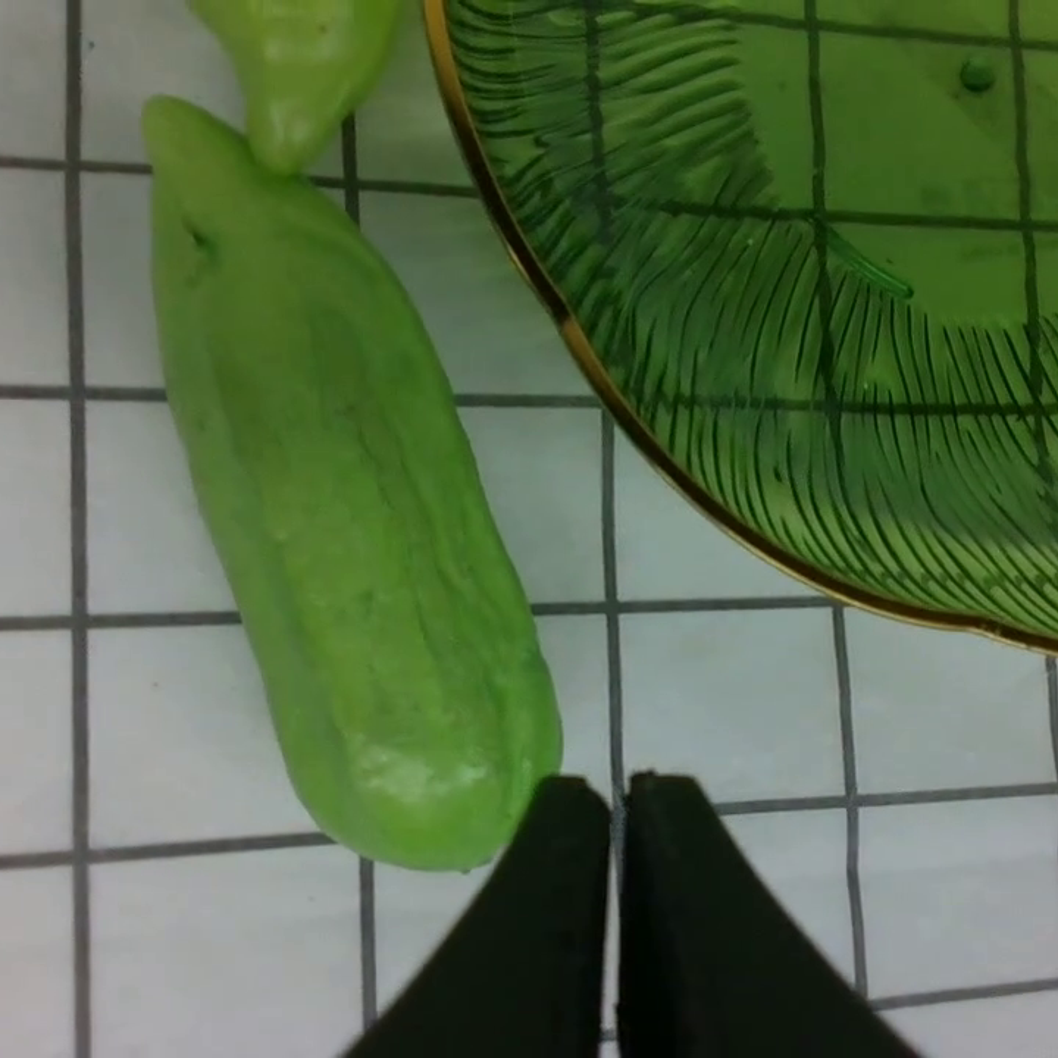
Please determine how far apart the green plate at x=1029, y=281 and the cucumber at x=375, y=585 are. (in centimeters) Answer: 16.6 cm
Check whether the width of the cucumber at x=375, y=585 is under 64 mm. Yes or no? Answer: yes
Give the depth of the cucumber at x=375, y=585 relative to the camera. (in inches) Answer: 7.8 in
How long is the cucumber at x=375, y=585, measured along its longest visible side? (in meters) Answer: 0.125 m
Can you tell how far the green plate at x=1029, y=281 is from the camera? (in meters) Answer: 0.286 m
